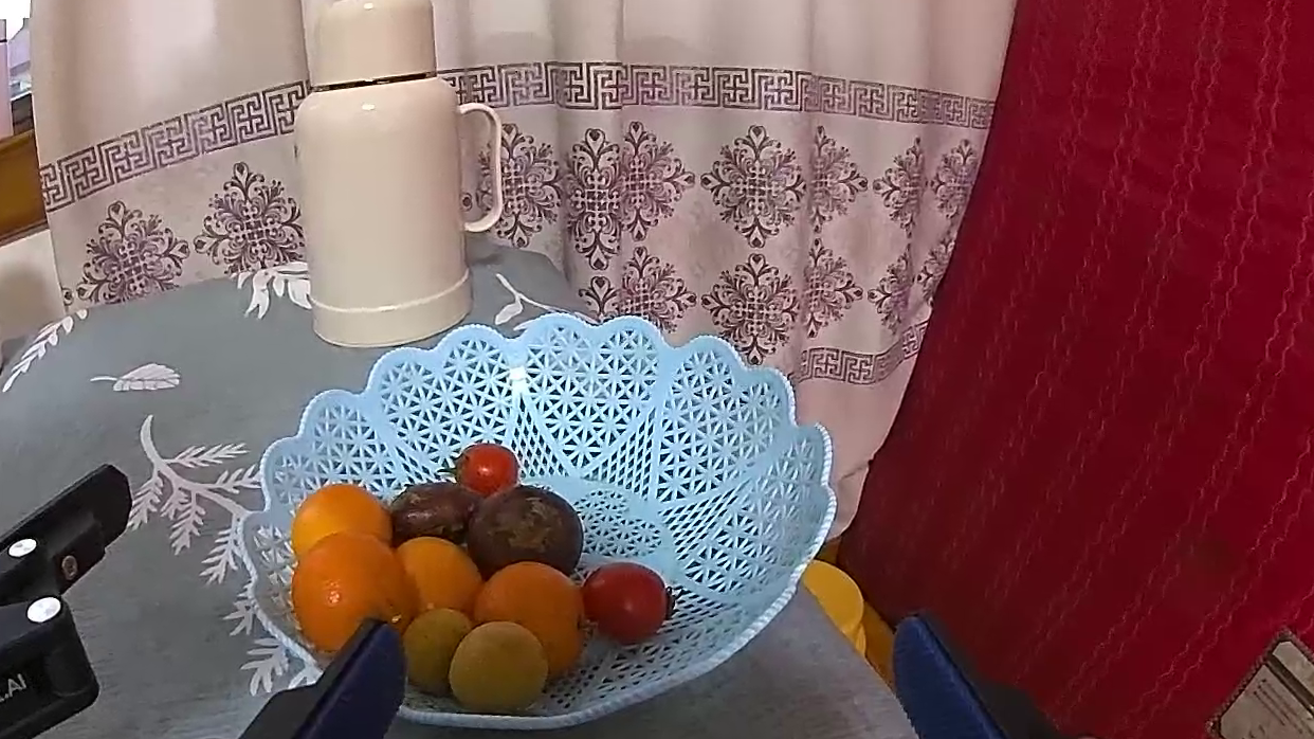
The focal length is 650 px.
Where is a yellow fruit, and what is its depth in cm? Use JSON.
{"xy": [498, 669], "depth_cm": 16.5}
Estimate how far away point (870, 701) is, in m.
0.201
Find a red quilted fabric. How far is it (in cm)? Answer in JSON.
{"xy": [1204, 407], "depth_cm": 58.1}
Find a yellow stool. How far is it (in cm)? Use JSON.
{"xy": [840, 589], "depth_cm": 103.4}
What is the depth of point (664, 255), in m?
0.800
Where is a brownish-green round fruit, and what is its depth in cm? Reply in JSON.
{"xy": [523, 522], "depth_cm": 23.3}
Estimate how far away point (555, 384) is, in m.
0.316
